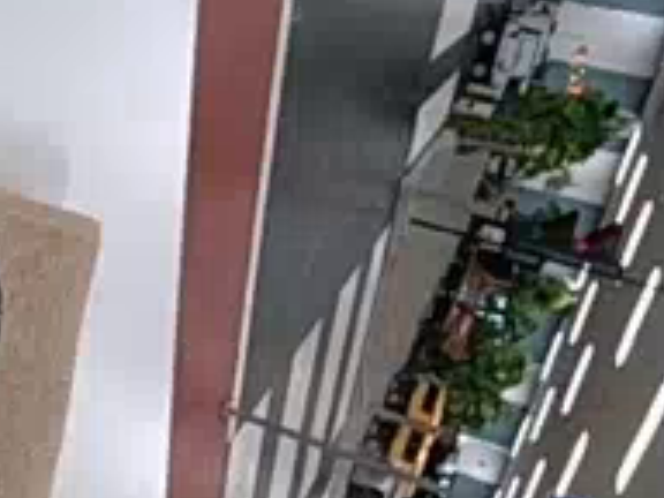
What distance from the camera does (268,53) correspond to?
3113 mm

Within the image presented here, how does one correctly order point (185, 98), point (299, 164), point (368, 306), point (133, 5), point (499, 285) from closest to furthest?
point (133, 5) < point (185, 98) < point (299, 164) < point (368, 306) < point (499, 285)

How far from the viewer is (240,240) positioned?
3.429 metres

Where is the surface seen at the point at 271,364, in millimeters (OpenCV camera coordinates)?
(-371, 696, 4434)

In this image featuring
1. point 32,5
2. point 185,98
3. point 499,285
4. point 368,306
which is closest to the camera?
point 32,5

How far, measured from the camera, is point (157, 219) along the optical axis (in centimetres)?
51.5

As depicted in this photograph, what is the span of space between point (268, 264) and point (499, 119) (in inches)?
227.44

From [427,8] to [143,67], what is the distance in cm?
564.9

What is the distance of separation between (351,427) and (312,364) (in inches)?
103.14

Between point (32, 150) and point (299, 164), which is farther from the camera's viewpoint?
point (299, 164)

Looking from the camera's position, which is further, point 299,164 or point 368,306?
point 368,306

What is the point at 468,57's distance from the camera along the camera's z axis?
8741 millimetres

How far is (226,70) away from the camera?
2.779 metres

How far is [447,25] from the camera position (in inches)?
270.01

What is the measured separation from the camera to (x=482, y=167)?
9.935m

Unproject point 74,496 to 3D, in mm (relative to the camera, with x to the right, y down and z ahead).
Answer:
(-183, 176, 503)

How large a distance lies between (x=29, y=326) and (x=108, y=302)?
15.1 cm

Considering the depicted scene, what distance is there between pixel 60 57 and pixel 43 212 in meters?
0.091

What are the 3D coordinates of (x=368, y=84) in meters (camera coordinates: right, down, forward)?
(0.205, -1.008, 4.793)

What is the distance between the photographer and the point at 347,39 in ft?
13.471

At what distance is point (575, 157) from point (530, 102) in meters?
0.840

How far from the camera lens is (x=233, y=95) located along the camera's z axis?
9.470ft

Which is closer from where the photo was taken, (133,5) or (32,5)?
(32,5)
